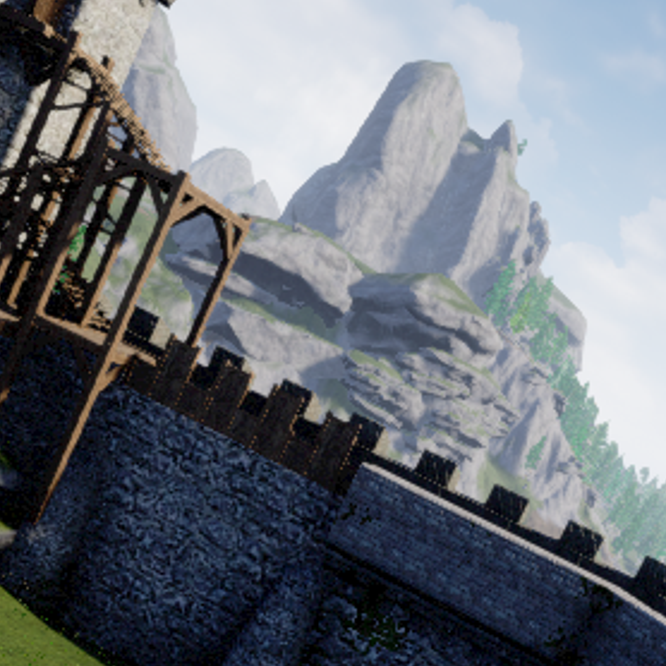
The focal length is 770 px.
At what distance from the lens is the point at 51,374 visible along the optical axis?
28139 millimetres

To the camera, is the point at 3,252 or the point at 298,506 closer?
the point at 298,506

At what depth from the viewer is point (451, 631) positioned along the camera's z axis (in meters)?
21.1

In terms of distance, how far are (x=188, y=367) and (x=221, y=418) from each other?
2.01 meters

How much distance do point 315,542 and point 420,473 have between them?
5.00 meters

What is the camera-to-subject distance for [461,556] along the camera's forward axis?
21319 millimetres

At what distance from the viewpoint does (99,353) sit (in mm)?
26255

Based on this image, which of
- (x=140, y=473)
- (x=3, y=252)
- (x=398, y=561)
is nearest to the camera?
(x=398, y=561)

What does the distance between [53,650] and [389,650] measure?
31.2 feet

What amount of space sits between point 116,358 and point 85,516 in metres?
5.30

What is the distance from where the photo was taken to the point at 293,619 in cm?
2270

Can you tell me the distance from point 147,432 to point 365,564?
28.6 ft

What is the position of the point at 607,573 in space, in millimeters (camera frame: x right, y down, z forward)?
(9069, 7973, 23395)

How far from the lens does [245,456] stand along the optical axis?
82.3ft

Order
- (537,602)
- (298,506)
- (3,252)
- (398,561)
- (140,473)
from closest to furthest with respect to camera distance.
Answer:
(537,602), (398,561), (298,506), (140,473), (3,252)

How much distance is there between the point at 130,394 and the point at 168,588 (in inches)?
255

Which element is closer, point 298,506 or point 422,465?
point 298,506

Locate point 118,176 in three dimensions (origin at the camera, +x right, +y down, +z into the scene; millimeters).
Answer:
(-6347, -4564, 27282)

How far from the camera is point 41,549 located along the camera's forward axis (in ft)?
84.7

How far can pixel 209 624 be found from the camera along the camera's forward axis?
80.2ft

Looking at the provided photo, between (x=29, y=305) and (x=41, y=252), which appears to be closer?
(x=29, y=305)

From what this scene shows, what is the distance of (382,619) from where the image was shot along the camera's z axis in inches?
880

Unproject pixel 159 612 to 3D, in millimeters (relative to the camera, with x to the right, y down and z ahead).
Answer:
(-5494, 9154, 25199)
